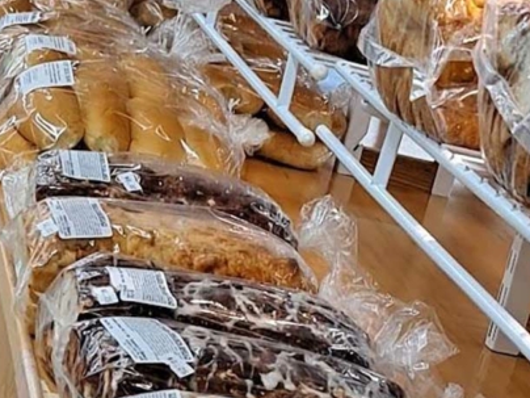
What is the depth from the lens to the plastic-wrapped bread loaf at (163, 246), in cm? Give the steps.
Edges: (13, 275), (293, 246)
Real size parallel to the image plane: about 28.0 cm
Size in the image = sqrt((293 - 13)^2 + (275 - 246)^2) = 281 px
Focal length: about 1370 px
Depth = focal length * real size / size in the image = 1370 * 28.0 / 281 = 136.5 cm
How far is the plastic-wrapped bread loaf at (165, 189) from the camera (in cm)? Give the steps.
Edges: (0, 177), (281, 207)
Real size parallel to the image plane: about 32.0 cm
Size in the image = sqrt((281 - 0)^2 + (207 - 177)^2) = 283 px
Depth = focal length * real size / size in the image = 1370 * 32.0 / 283 = 154.9 cm
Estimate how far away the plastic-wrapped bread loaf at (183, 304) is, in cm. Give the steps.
Edges: (35, 332), (366, 334)
Real size parallel to the image plane: about 29.5 cm
Size in the image = sqrt((366 - 35)^2 + (334 - 332)^2) = 331 px
Depth = focal length * real size / size in the image = 1370 * 29.5 / 331 = 122.1 cm
